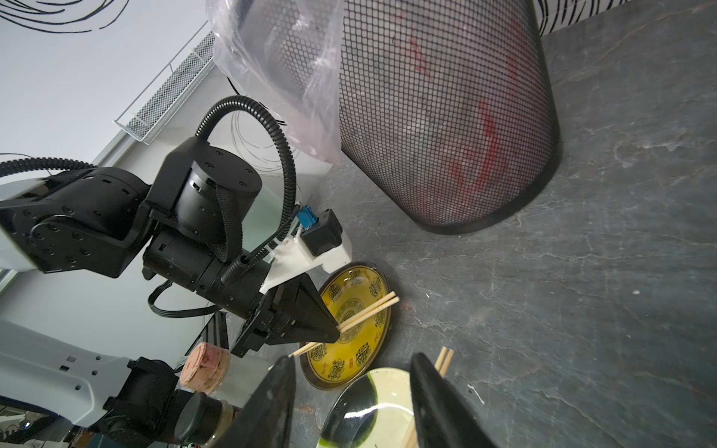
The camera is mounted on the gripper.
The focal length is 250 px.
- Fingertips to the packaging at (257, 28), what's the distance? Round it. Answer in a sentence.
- The distance separating the packaging at (257, 28) from the fingertips is 18 centimeters.
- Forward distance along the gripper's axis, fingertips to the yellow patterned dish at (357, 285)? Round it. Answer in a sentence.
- The along-axis distance from the fingertips to the yellow patterned dish at (357, 285) works out to 21 centimeters.
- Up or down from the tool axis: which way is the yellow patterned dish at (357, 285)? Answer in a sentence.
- In the gripper's frame, the vertical direction toward the yellow patterned dish at (357, 285) is down.
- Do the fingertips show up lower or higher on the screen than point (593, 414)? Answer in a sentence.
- In the photo, the fingertips appear higher than point (593, 414).
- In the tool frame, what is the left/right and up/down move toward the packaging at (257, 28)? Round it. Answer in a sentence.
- In the gripper frame, pointing the fingers straight at the packaging at (257, 28) calls for a shift of 6 centimeters to the left and 12 centimeters up.
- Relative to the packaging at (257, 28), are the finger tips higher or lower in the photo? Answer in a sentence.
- In the photo, the finger tips appear lower than the packaging at (257, 28).
